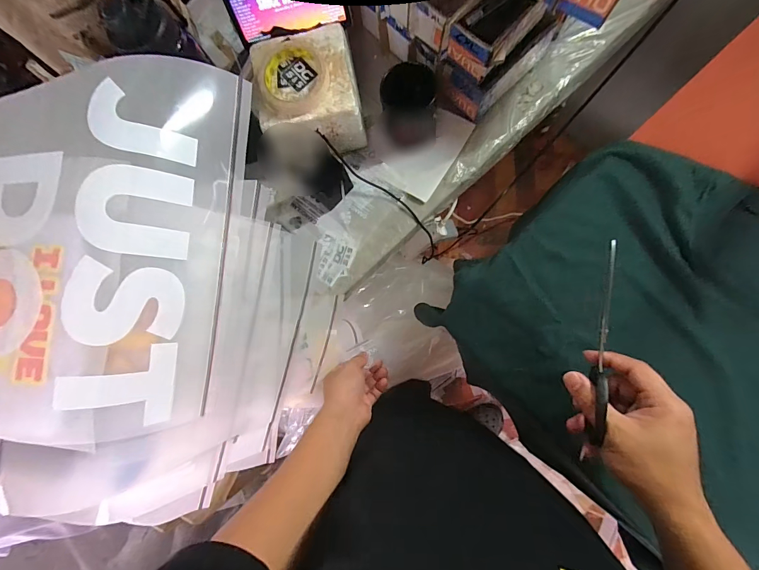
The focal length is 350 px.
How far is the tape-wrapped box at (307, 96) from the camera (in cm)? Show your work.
Endpoints: (339, 24), (339, 152)
Actual size ≈ 19.6 cm
Size in pixels = 152 − 24 = 128 px
Depth = focal length × actual size ÷ size in pixels = 350 × 19.6 ÷ 128 = 53.6 cm
